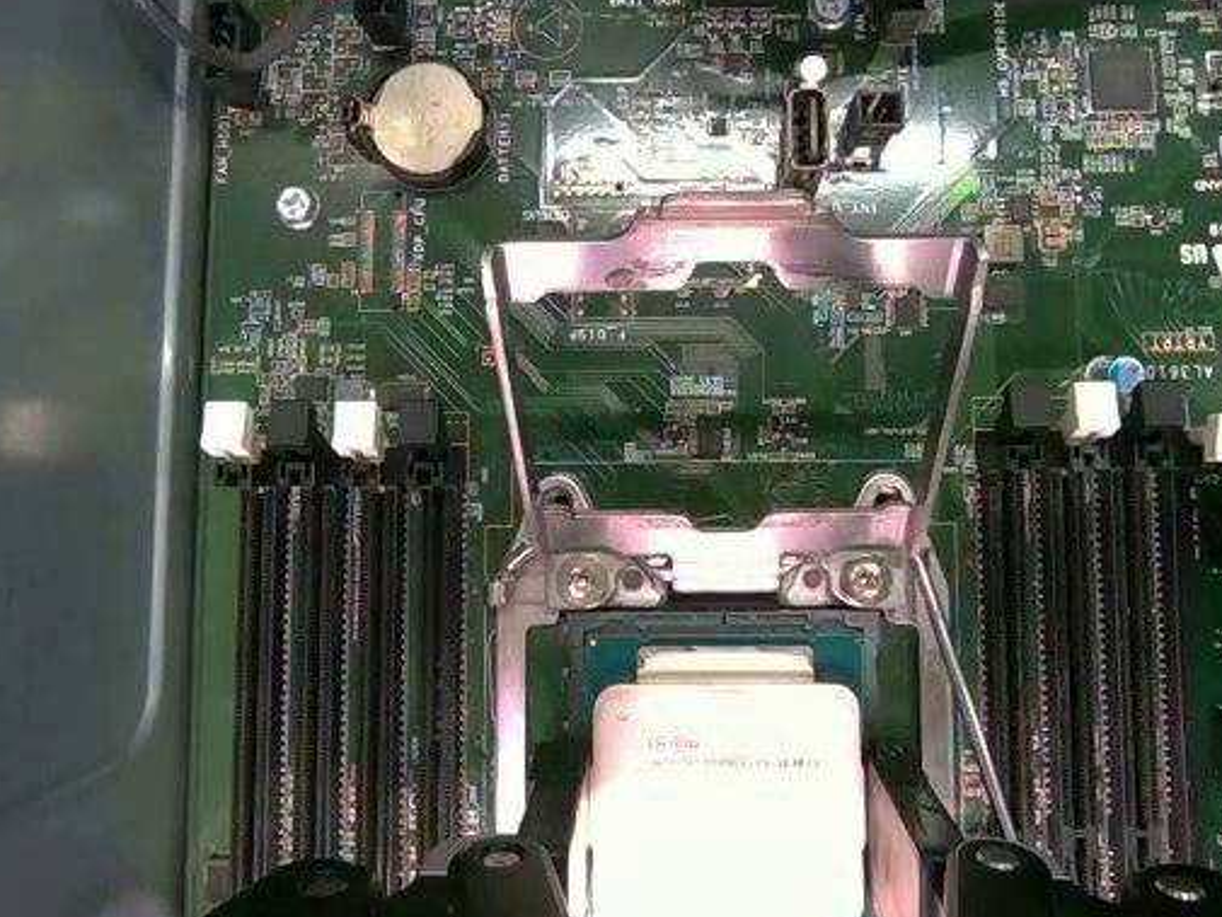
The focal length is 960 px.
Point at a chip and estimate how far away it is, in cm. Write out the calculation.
Position in the image: (1121, 73)
Opposite edges: (1090, 81), (1155, 81)
Size in the image = 1155 - 1090 = 65 px
True size ~ 1.2 cm
Distance from the camera = focal length * true size / size in the image = 960 * 1.2 / 65 = 17.7 cm
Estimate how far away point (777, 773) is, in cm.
15.0
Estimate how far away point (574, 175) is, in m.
0.17
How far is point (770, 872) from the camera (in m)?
0.15
